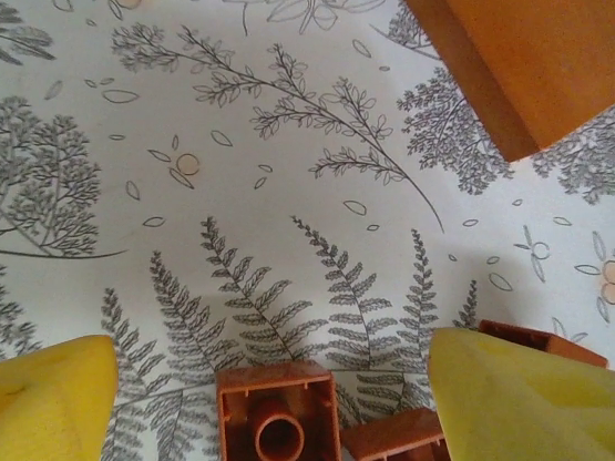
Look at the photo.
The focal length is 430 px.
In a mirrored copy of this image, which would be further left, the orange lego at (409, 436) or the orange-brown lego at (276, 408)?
the orange lego
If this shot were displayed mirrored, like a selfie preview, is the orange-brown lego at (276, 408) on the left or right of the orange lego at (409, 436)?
right
